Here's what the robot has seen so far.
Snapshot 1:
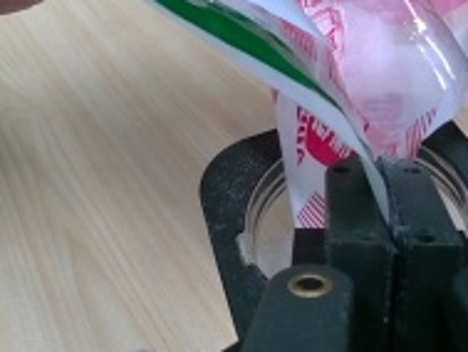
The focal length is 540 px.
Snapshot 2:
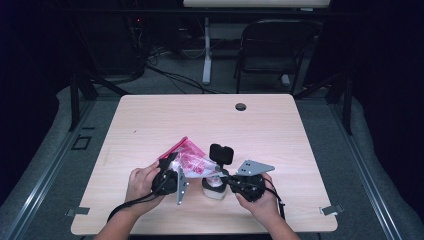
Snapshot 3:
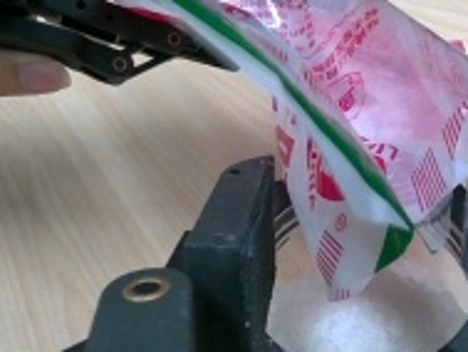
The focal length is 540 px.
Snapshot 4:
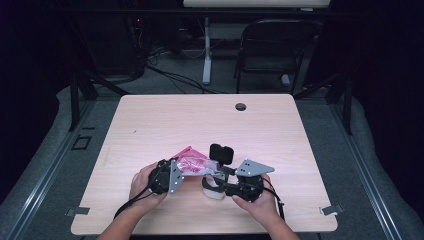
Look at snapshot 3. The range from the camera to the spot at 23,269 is 26.5 centimetres.
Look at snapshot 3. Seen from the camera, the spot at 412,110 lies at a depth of 10.6 centimetres.
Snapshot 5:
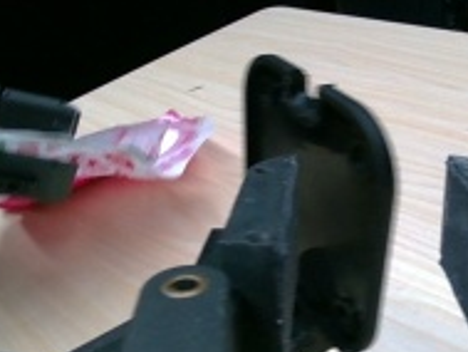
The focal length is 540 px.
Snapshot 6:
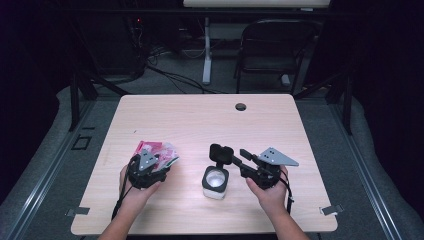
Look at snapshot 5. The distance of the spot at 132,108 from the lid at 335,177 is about 42.8 centimetres.
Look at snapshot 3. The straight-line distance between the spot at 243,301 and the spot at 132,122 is 26.8 centimetres.
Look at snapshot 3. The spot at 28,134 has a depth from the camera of 34.1 centimetres.
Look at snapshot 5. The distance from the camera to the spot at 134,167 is 37.0 centimetres.
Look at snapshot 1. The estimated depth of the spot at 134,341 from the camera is 21.5 centimetres.
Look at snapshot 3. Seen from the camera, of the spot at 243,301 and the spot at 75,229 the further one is the spot at 75,229.
